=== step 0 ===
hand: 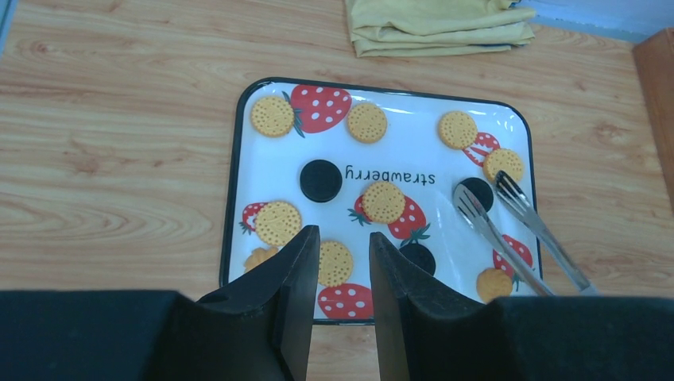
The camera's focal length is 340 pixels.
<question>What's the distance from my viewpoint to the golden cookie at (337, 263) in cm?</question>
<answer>36.6 cm.</answer>
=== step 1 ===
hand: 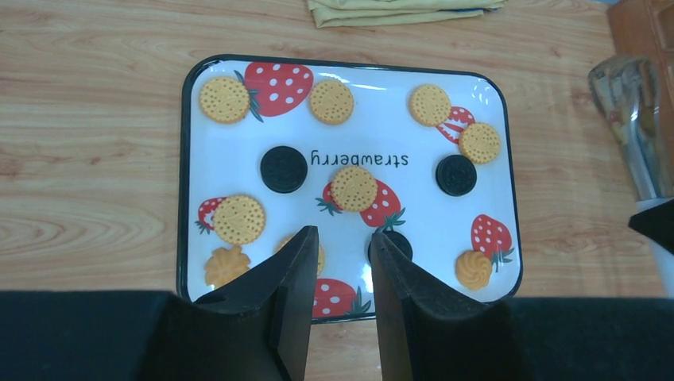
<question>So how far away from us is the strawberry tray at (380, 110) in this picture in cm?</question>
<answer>38.0 cm.</answer>
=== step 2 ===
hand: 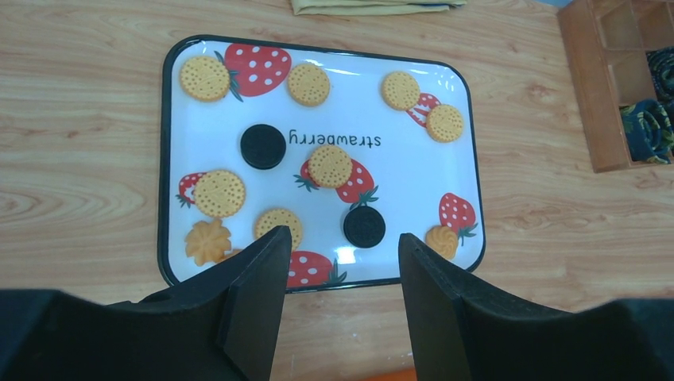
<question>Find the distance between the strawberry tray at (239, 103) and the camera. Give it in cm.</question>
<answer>36.5 cm.</answer>
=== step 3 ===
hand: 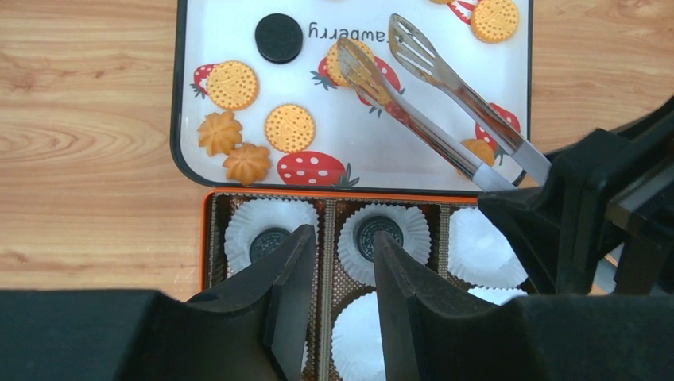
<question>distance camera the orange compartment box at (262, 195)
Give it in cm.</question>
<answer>29.9 cm.</answer>
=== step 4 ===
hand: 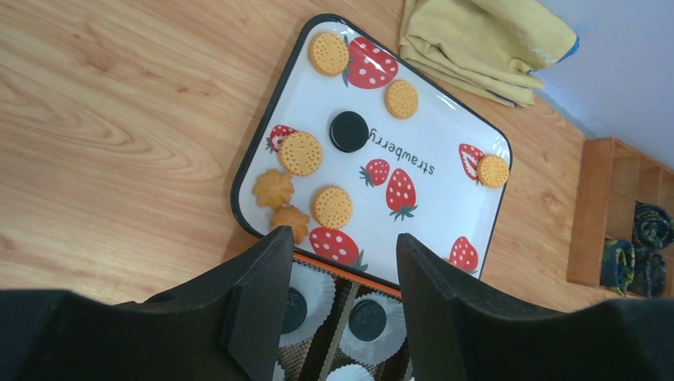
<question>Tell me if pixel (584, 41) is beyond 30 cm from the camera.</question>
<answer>Yes.</answer>
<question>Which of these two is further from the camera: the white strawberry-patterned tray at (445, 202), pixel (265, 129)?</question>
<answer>The white strawberry-patterned tray at (445, 202).</answer>
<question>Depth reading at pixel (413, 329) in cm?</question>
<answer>10.8 cm.</answer>
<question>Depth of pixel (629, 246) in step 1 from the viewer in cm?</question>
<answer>43.1 cm.</answer>
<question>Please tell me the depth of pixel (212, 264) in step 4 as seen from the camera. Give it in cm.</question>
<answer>34.0 cm.</answer>
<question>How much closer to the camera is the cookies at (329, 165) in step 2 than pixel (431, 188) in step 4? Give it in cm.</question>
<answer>8.6 cm.</answer>
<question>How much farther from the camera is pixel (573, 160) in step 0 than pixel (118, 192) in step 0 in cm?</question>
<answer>9.6 cm.</answer>
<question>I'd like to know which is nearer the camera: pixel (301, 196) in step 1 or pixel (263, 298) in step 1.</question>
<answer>Pixel (263, 298) in step 1.</answer>
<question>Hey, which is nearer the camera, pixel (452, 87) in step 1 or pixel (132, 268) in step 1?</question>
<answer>Pixel (132, 268) in step 1.</answer>
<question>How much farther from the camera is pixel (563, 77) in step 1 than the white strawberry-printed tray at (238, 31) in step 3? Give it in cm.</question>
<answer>10.8 cm.</answer>
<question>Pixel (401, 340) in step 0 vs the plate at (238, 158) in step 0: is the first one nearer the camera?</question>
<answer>Yes.</answer>
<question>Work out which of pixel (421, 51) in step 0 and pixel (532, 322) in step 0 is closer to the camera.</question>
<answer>Pixel (532, 322) in step 0.</answer>
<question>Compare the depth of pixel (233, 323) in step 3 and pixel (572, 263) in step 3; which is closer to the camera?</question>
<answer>Pixel (233, 323) in step 3.</answer>
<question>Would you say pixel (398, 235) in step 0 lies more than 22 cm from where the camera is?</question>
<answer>Yes.</answer>
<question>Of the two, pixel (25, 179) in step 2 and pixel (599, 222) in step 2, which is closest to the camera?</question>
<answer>Pixel (25, 179) in step 2.</answer>
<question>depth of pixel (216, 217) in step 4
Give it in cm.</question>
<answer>34.2 cm.</answer>
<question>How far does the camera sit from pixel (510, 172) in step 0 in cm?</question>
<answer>41.7 cm.</answer>
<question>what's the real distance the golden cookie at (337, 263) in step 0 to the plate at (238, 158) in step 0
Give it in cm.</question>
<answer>15.5 cm.</answer>
